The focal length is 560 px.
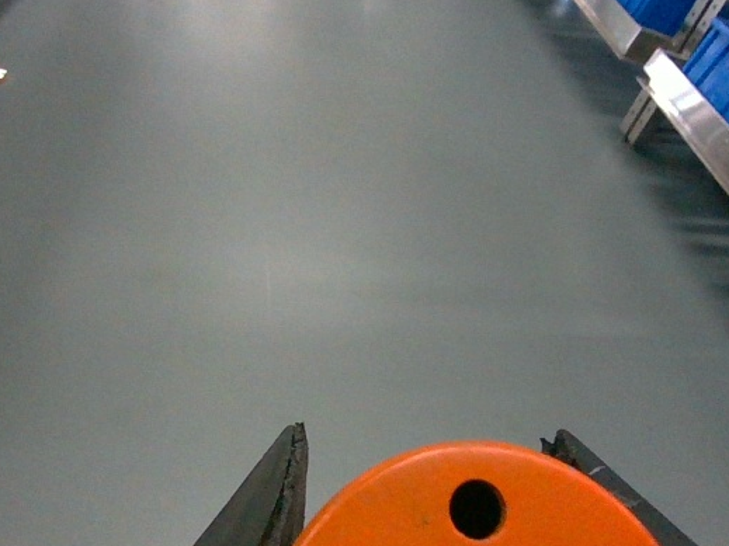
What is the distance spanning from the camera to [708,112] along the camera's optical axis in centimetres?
160.3

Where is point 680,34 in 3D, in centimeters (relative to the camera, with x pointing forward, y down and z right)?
(190.7, -78.8, 104.1)

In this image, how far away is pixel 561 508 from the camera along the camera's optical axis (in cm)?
6.3

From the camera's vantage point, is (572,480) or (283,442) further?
(283,442)

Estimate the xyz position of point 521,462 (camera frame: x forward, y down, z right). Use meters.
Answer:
(0.066, 0.022, 0.018)

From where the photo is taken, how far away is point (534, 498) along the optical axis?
63 millimetres

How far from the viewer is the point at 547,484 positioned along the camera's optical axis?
0.211ft

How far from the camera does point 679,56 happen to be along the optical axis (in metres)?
1.846

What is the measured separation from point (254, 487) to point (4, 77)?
2074 mm

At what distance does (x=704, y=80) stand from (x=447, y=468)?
76.57 inches

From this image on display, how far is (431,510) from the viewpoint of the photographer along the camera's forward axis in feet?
0.206

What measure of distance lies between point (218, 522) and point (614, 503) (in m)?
0.049

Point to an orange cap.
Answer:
(483,539)

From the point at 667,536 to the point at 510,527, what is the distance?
0.020 meters

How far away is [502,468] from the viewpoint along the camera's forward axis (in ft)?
0.214

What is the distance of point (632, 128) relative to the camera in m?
2.122

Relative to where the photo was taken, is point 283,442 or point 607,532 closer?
point 607,532
